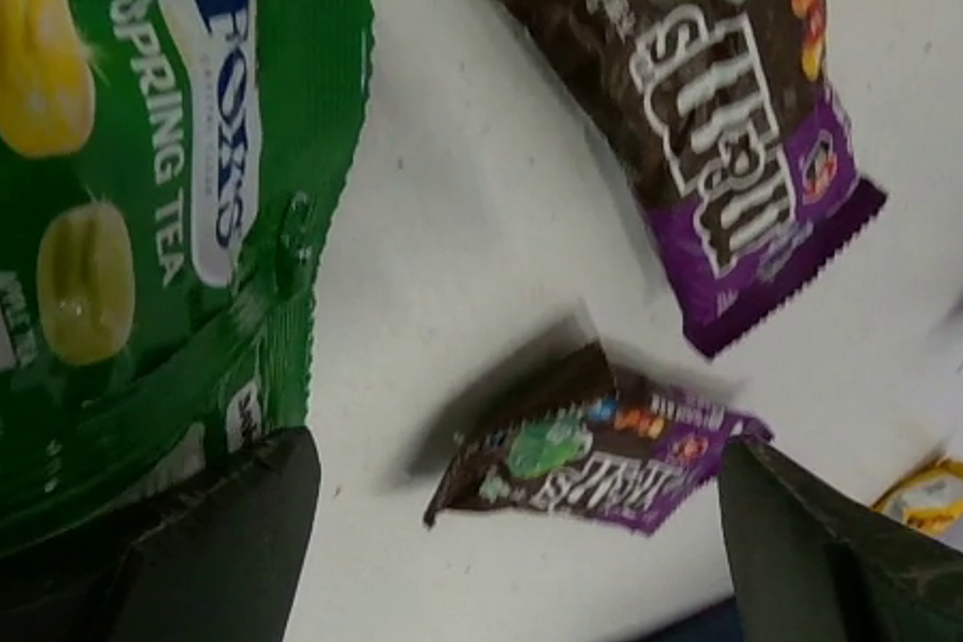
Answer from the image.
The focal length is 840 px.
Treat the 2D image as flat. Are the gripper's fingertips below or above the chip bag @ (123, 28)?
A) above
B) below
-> B
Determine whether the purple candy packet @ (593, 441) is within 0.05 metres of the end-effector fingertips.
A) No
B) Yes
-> A
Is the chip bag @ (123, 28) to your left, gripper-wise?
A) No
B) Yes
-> B
